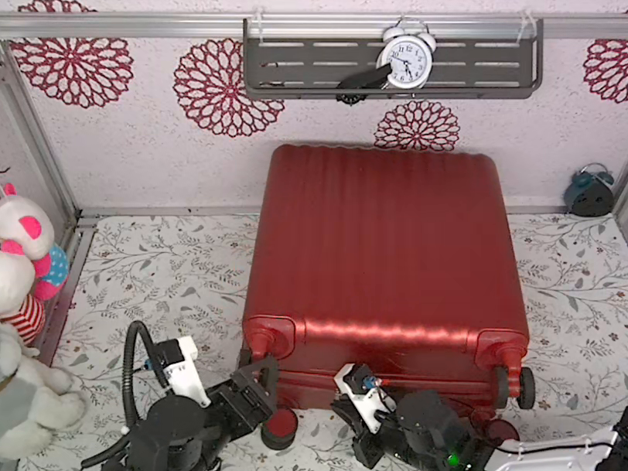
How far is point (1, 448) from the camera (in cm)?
86.5
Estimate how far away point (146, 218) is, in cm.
123.1
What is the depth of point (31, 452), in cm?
88.1
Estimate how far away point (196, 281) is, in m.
1.12
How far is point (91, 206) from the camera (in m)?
1.28
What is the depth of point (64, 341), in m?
1.04
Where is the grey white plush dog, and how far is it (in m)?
(7, 389), 0.845 m
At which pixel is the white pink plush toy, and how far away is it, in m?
(24, 227), 0.937 m
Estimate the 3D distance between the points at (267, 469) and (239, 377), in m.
0.28
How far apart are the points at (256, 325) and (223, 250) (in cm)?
42.6
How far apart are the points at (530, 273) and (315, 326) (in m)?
0.56
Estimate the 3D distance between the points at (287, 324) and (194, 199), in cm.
59.3
